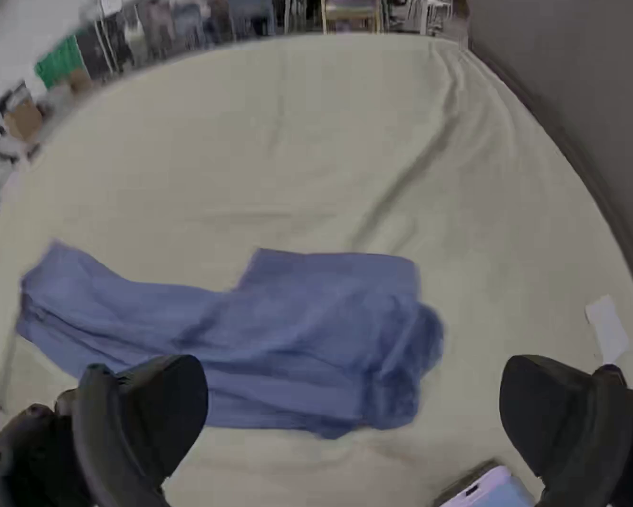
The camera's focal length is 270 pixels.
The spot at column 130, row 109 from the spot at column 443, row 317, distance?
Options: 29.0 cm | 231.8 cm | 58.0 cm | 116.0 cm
116.0 cm
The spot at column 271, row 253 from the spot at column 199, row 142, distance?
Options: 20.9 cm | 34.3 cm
34.3 cm
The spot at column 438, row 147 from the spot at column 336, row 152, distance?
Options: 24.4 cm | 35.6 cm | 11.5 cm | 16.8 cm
16.8 cm
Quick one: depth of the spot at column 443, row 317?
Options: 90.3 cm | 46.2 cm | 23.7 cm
23.7 cm
